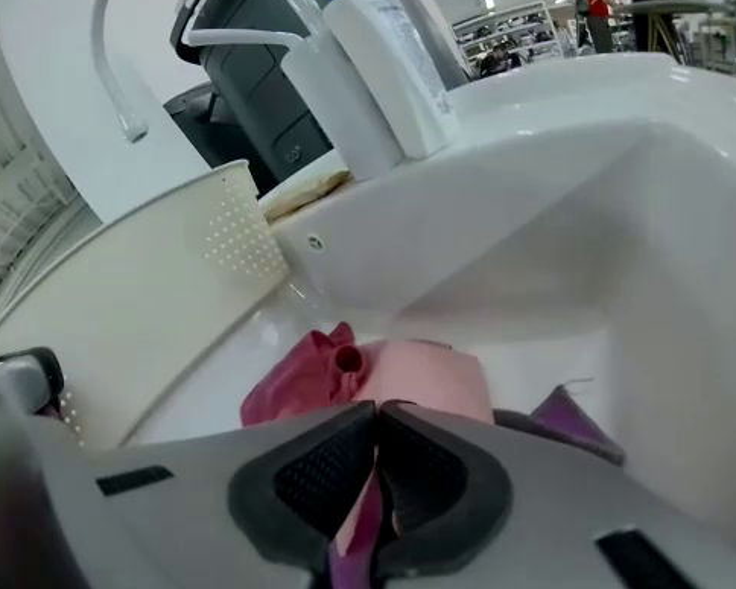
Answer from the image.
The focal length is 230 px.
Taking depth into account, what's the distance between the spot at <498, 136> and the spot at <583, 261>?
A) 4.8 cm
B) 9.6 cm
B
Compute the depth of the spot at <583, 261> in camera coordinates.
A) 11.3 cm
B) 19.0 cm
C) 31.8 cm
A
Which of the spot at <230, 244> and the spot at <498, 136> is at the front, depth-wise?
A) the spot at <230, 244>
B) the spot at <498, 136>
B
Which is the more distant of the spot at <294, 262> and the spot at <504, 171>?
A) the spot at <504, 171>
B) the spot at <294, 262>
B
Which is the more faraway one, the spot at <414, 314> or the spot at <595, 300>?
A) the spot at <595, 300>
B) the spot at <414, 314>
B
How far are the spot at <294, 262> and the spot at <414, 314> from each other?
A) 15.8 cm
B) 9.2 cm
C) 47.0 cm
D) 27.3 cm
A
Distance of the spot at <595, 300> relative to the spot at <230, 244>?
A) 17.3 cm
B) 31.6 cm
B
